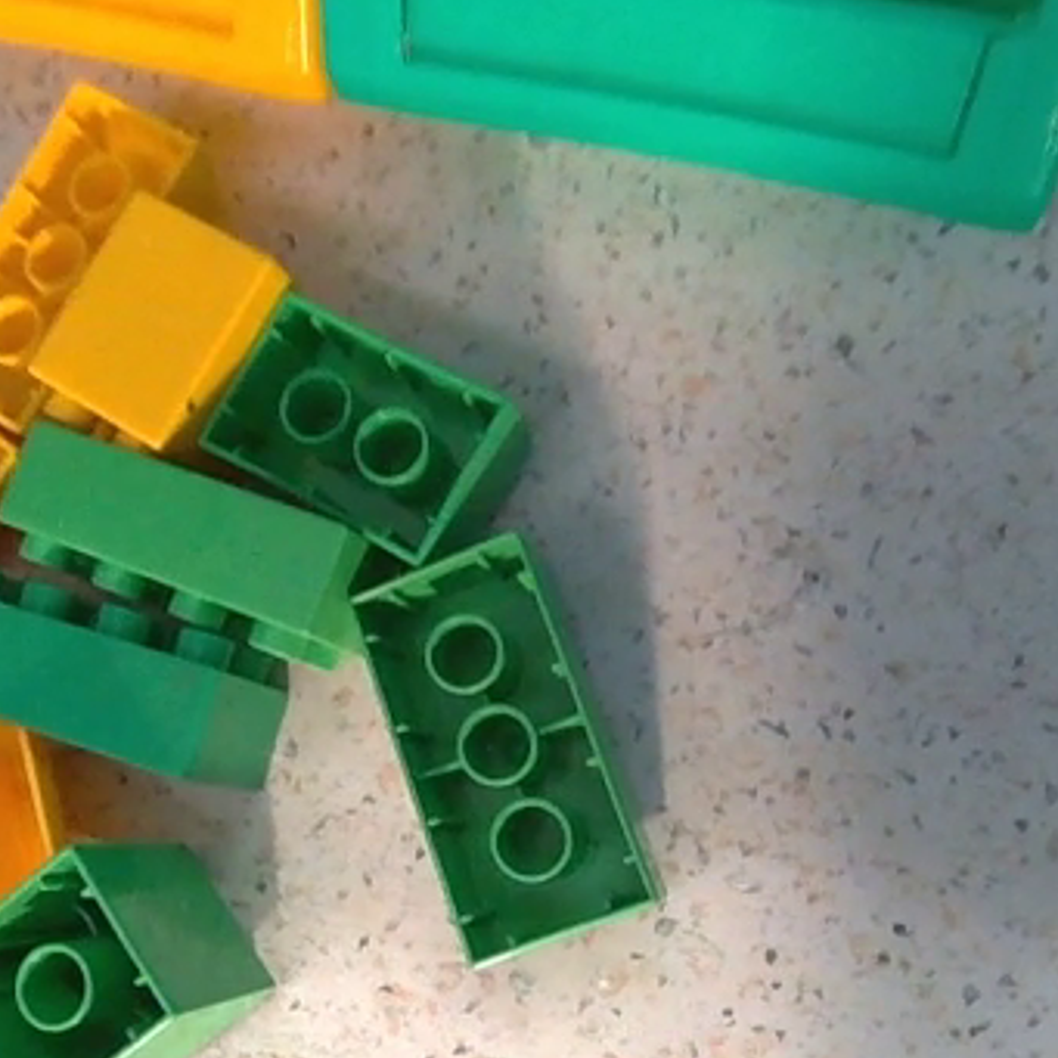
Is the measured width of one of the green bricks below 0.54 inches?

no

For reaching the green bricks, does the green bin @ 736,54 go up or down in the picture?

down

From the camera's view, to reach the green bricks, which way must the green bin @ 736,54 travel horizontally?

left

